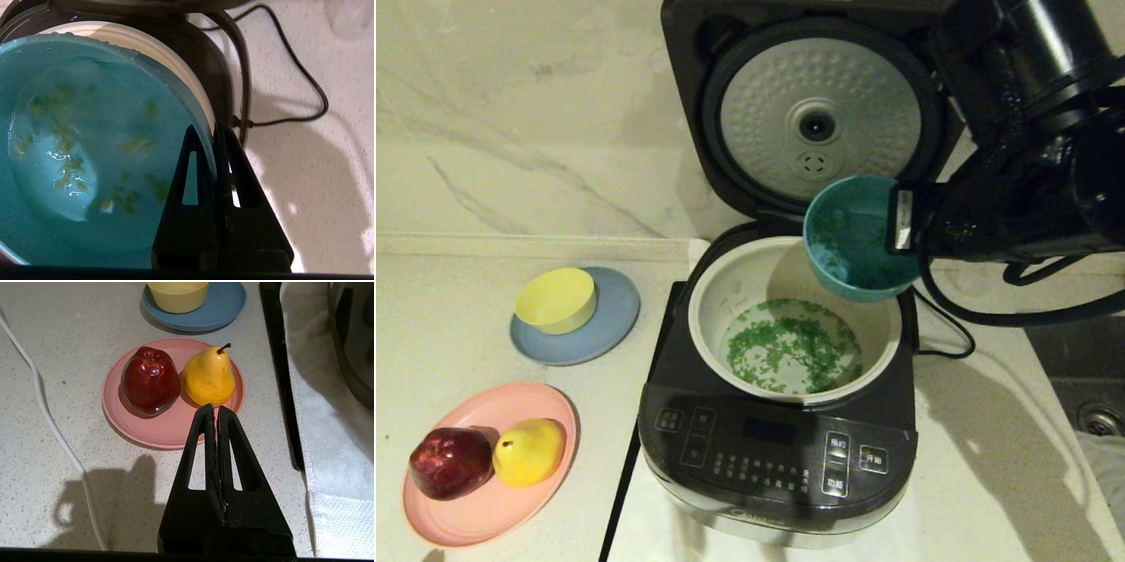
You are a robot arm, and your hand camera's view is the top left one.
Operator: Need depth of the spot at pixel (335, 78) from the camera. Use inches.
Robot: around 15.8 inches
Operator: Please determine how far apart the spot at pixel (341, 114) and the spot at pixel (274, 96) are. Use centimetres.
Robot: around 10.9 centimetres
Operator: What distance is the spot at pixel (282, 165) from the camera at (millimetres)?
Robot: around 399 millimetres
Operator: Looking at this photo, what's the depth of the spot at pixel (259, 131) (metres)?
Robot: around 0.405 metres
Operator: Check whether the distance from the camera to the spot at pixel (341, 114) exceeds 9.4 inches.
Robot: yes
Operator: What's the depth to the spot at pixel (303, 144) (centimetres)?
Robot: around 39.9 centimetres
